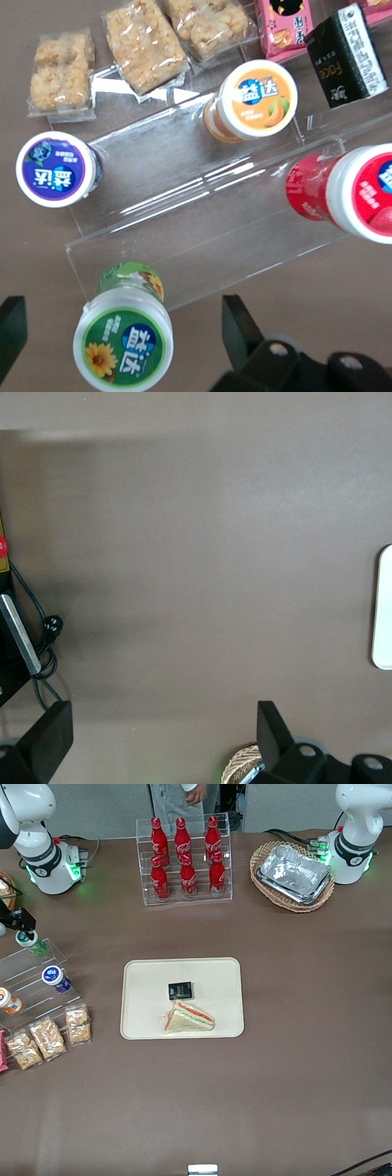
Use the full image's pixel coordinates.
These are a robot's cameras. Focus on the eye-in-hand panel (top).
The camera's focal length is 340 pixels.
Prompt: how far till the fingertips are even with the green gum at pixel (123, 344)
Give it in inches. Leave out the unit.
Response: 0.7

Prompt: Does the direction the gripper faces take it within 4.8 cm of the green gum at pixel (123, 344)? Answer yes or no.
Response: Yes

